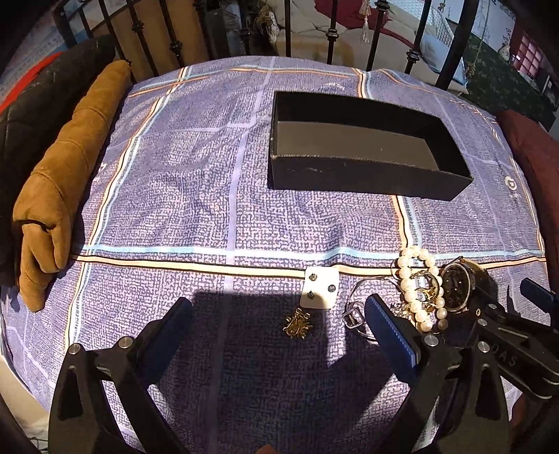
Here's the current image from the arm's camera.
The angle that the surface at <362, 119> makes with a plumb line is 4 deg.
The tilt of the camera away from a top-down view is 28 deg.
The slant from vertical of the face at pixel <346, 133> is 84 deg.
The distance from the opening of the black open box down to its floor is 0.040 metres.
